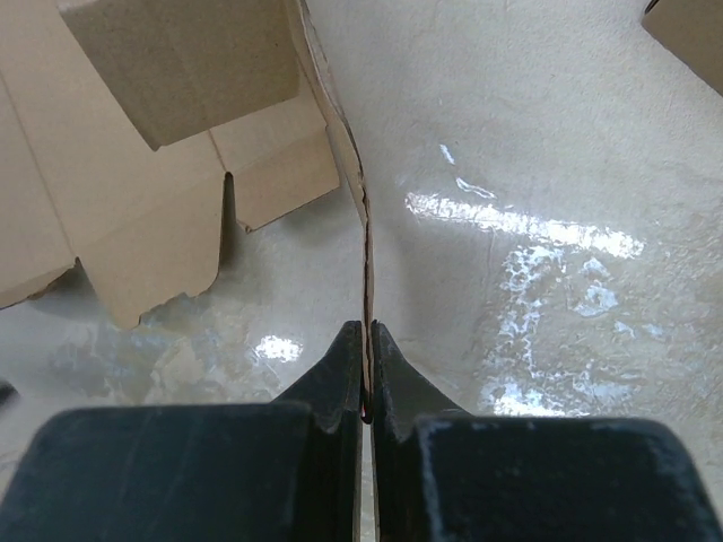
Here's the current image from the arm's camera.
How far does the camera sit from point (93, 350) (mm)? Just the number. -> 225
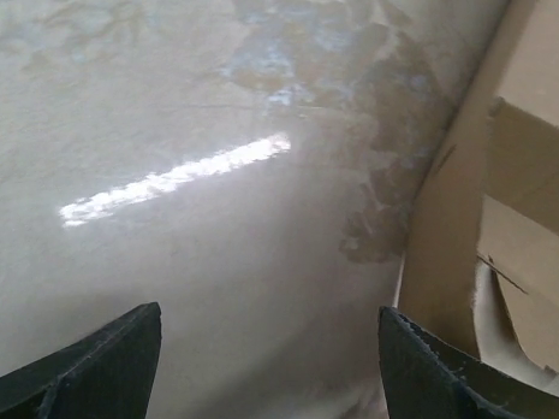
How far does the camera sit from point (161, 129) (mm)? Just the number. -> 170
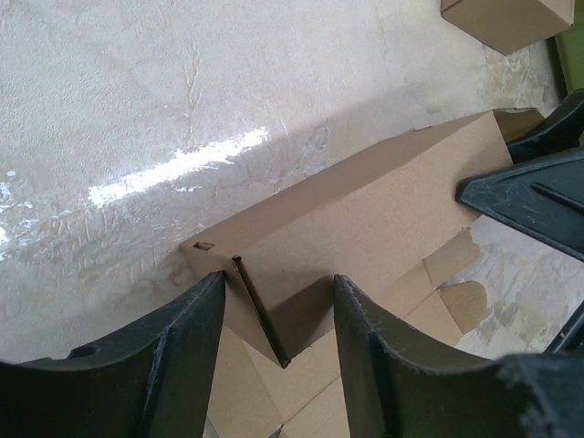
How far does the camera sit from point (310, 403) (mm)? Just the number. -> 251
